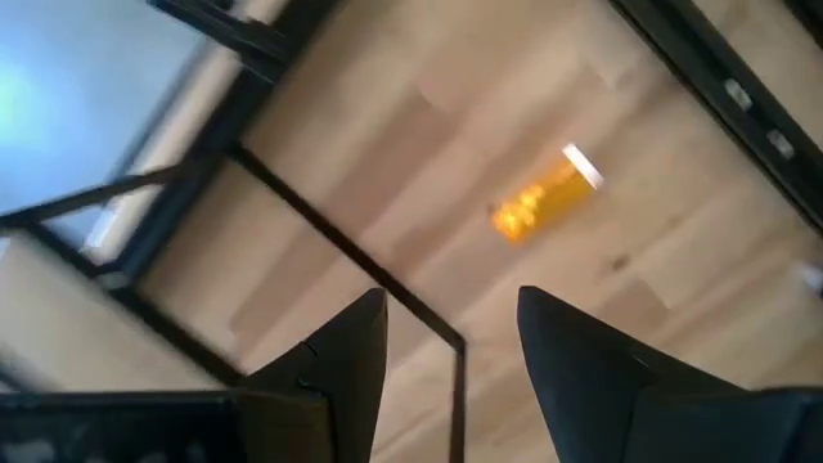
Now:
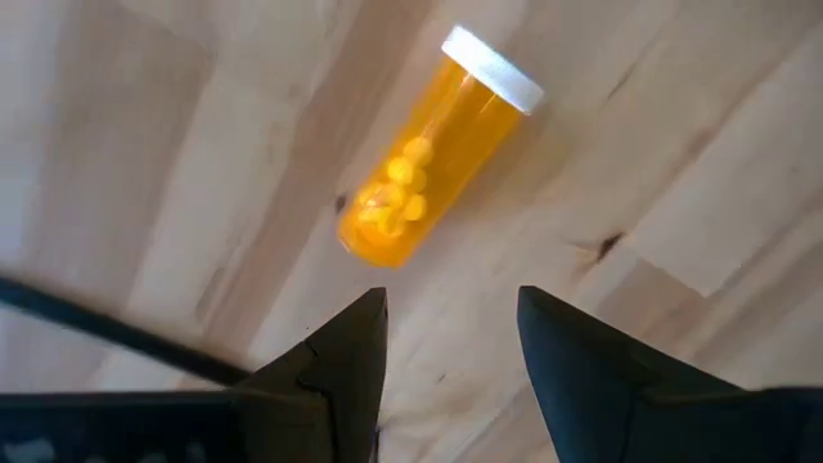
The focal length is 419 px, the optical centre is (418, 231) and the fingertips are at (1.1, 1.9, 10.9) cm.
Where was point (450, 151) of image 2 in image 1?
[553, 197]
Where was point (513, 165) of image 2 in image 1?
[580, 212]
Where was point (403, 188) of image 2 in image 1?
[526, 208]
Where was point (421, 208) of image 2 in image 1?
[534, 219]
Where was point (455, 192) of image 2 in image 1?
[549, 218]
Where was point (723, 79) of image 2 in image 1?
[689, 194]
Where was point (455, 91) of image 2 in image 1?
[564, 171]
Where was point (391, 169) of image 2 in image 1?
[523, 197]
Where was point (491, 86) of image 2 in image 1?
[581, 172]
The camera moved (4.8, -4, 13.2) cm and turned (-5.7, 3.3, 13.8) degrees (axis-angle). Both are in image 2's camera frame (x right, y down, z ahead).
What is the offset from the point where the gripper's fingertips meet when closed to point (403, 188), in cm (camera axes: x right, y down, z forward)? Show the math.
Match in image 1: (526, 208)
Lens distortion: small
Corrected for the turn = (526, 208) rotated by (5.7, -3.3, -13.8) degrees = (489, 144)
Shift in x = 489 − 403 = 86 px
Pixels from centre = 489 − 418 = 71 px
Depth = (focal length × move right − pixels from centre × move ahead) / shift = (419 × 4.8 − 71 × 13.2) / 86 = (2011.2 − 937.2) / 86 = 1074 / 86 = 12.5 cm
Right of the camera = (x − centre x) × depth / focal length = (403 − 418) × 12.5 / 419 = -0.4 cm
Down from the camera = (y − centre y) × depth / focal length = (188 − 231) × 12.5 / 419 = -1.3 cm
Offset = (right, down, depth) − fingertips = (-0.4, -1.3, 12.5) − (1.1, 1.9, 10.9) = (-1.5, -3.2, 1.6) cm
Between the fingers? no
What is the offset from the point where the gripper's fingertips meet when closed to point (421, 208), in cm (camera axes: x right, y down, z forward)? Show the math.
Match in image 1: (534, 219)
Lens distortion: small
Corrected for the turn = (534, 219) rotated by (5.7, -3.3, -13.8) degrees = (499, 153)
Shift in x = 499 − 421 = 78 px
Pixels from centre = 499 − 418 = 81 px
Depth = (focal length × move right − pixels from centre × move ahead) / shift = (419 × 4.8 − 81 × 13.2) / 78 = (2011.2 − 1069.2) / 78 = 942 / 78 = 12.1 cm
Right of the camera = (x − centre x) × depth / focal length = (421 − 418) × 12.1 / 419 = 0.1 cm
Down from the camera = (y − centre y) × depth / focal length = (208 − 231) × 12.1 / 419 = -0.7 cm
Offset = (right, down, depth) − fingertips = (0.1, -0.7, 12.1) − (1.1, 1.9, 10.9) = (-1.0, -2.6, 1.2) cm
Between the fingers? no
